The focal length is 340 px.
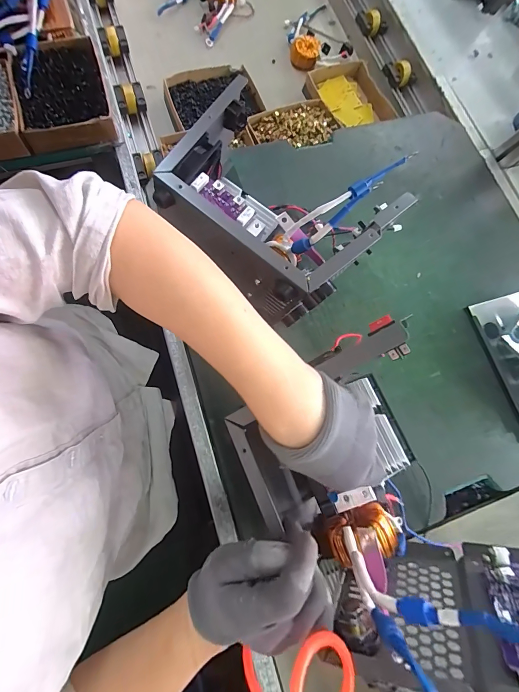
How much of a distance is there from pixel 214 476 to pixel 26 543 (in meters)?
0.226

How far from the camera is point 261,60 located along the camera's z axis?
0.685m

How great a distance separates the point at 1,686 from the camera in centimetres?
22.0

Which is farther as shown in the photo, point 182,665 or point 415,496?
point 415,496

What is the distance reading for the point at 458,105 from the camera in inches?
25.04

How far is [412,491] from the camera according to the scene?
19.22 inches

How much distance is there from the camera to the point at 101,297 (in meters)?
0.241

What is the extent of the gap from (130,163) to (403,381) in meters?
0.532

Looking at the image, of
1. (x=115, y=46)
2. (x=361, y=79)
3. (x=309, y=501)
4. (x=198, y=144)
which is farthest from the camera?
(x=361, y=79)

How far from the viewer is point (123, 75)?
59.4 centimetres

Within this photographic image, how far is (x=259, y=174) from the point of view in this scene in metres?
0.558

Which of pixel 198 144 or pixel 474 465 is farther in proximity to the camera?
pixel 474 465

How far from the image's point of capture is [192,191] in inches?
13.40

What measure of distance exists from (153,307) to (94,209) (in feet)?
0.275

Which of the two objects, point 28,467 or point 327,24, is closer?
point 28,467

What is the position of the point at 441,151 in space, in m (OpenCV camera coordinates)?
(0.321, -0.353, 0.600)

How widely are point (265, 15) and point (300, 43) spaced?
0.149 meters

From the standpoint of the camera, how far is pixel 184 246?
10.21 inches

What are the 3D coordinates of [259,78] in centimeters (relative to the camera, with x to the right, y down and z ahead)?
(-0.1, -61.6, 69.6)

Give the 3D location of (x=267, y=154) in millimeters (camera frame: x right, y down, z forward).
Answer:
(12, -335, 547)

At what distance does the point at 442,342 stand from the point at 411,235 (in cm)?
17.1

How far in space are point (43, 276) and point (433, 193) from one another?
0.618m

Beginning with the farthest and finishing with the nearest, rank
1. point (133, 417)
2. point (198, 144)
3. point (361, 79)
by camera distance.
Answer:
point (361, 79)
point (133, 417)
point (198, 144)
